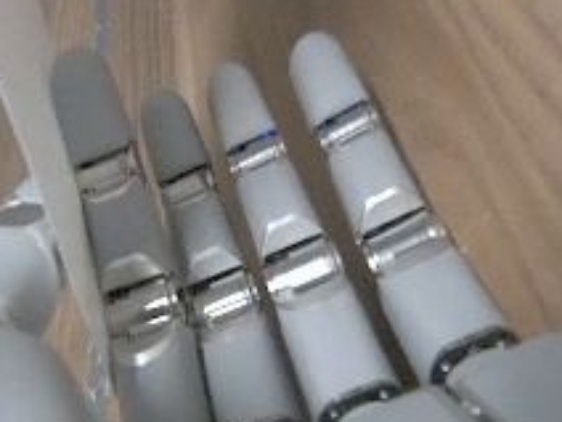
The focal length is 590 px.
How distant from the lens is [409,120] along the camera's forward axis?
0.685 feet

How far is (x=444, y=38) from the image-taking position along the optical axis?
21.4 cm

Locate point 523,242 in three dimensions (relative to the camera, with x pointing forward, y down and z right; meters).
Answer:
(0.156, 0.008, 0.058)

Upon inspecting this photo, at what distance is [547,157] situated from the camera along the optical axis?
16.3 cm

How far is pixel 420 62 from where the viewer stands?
217mm

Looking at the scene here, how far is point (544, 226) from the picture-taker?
0.15 m

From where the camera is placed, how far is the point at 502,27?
7.71 inches

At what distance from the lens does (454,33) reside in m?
0.21

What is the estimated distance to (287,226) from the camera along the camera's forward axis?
4.81 inches

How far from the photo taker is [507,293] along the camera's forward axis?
15.4 cm
